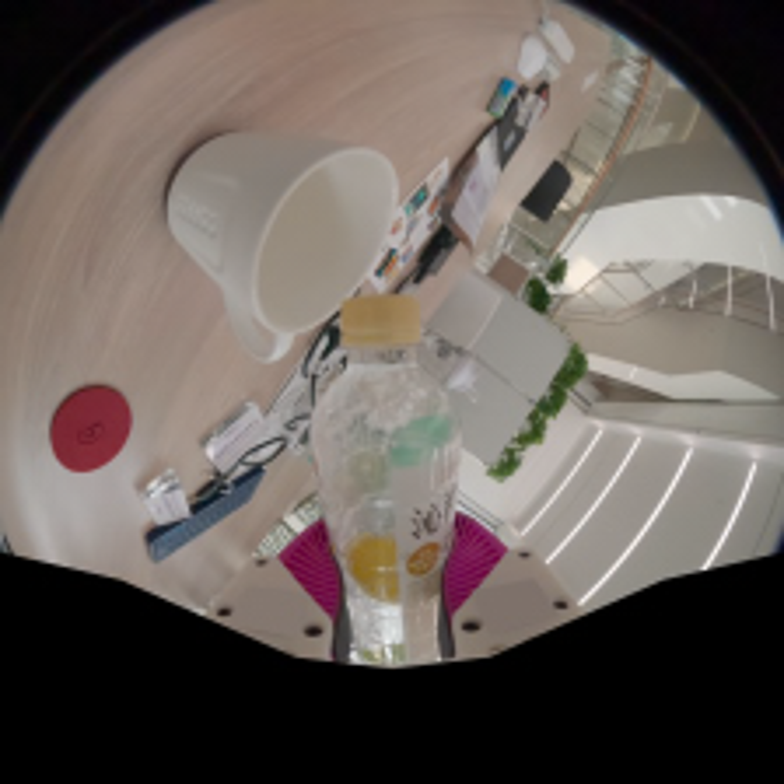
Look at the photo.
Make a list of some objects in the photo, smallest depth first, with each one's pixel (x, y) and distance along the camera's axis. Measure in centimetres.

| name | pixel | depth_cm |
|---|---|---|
| white mug | [288, 229] | 13.8 |
| dark blue case | [162, 540] | 29.4 |
| black eyeglasses | [218, 484] | 38.7 |
| black office chair | [544, 197] | 125.7 |
| green plant | [575, 362] | 280.9 |
| green plant | [558, 271] | 285.9 |
| green plant | [537, 295] | 302.1 |

